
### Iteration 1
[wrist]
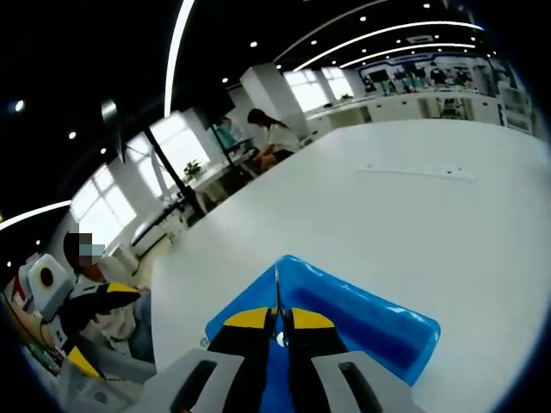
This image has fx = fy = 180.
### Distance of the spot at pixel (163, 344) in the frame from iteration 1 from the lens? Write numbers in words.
two hundred eight millimetres


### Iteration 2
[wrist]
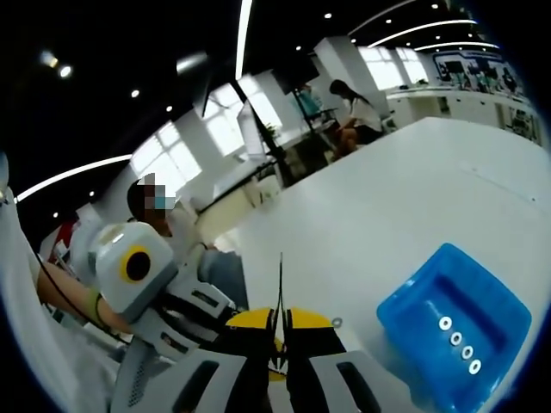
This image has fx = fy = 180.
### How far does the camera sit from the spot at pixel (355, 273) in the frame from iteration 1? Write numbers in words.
one hundred ninety-three millimetres

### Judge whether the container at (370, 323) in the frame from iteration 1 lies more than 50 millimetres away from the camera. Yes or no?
yes


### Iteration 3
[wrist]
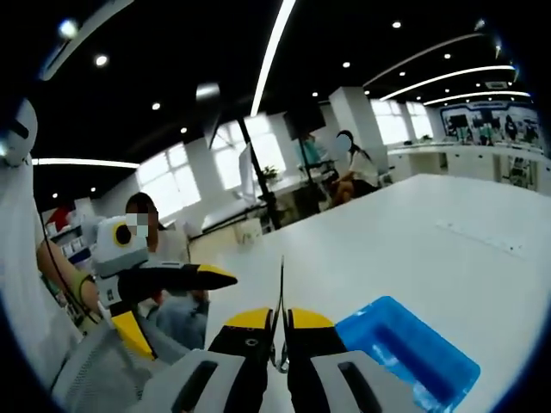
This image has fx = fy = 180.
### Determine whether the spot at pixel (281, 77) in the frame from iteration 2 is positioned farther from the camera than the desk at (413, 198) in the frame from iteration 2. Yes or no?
yes

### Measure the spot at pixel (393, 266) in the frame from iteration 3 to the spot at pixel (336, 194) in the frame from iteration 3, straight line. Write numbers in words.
one thousand eight hundred seventy-eight millimetres


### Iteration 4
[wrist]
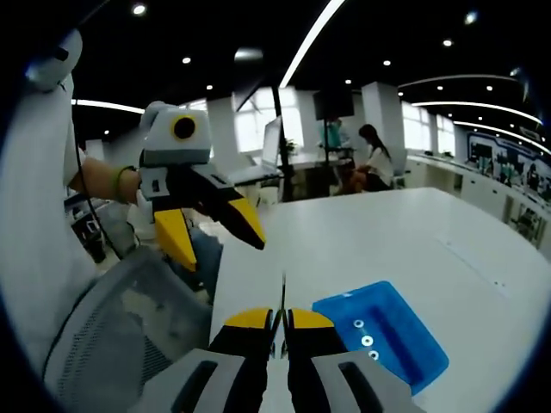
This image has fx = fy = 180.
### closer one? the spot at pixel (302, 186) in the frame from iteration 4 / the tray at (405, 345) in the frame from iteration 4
the tray at (405, 345) in the frame from iteration 4

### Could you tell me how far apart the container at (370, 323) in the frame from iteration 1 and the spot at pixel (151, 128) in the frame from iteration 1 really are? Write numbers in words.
four thousand eight hundred two millimetres

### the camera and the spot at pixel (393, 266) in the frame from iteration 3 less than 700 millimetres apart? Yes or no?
yes

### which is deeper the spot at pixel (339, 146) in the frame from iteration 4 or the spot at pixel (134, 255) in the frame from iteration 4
the spot at pixel (339, 146) in the frame from iteration 4

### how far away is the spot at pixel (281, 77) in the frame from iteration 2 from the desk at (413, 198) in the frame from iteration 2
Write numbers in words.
one thousand eight hundred nineteen millimetres

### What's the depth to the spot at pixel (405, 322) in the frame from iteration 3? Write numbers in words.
one hundred forty millimetres

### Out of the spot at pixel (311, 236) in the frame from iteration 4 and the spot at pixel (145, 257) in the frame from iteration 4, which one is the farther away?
the spot at pixel (311, 236) in the frame from iteration 4

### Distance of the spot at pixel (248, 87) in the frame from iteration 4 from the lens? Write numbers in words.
six hundred forty millimetres

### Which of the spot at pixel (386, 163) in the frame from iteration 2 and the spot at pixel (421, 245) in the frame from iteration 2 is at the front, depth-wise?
the spot at pixel (421, 245) in the frame from iteration 2

